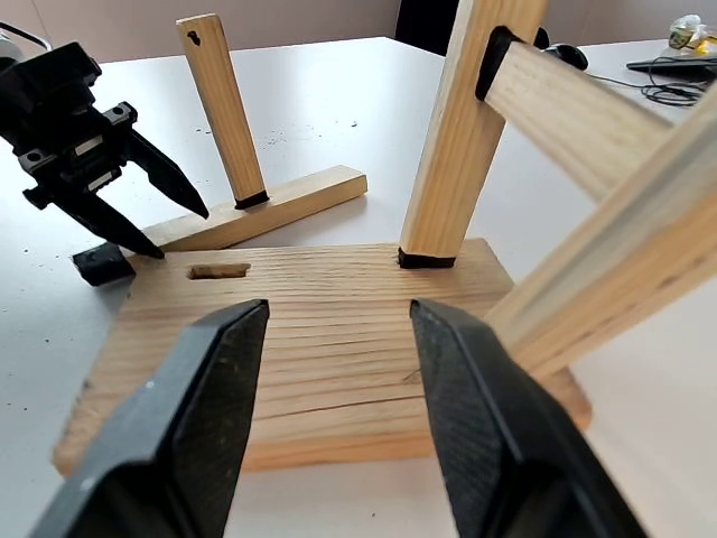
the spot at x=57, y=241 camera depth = 10.6in
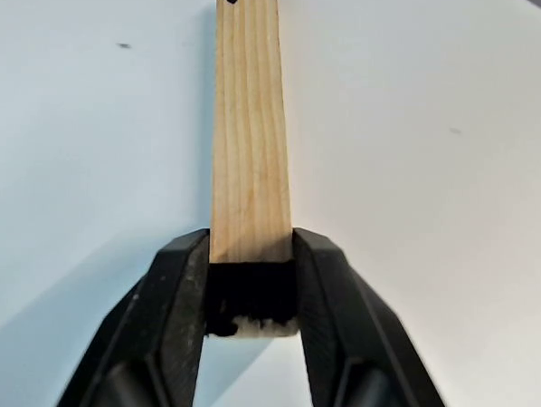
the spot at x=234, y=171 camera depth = 3.9in
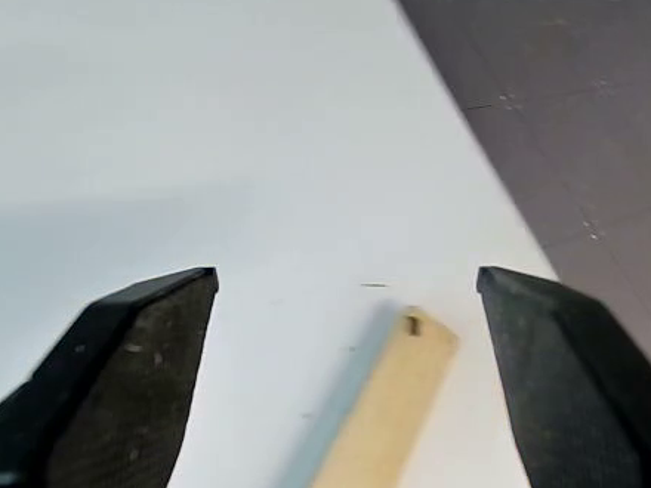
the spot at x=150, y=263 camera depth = 6.3in
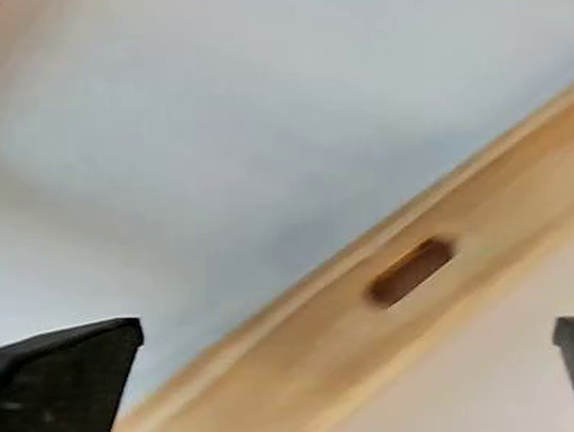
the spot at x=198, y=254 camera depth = 6.5in
